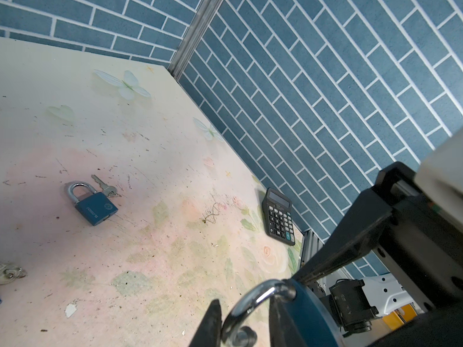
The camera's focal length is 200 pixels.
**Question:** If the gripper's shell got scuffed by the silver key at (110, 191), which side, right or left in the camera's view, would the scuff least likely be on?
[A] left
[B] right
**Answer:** B

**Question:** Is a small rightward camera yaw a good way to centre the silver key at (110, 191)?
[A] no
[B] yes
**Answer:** A

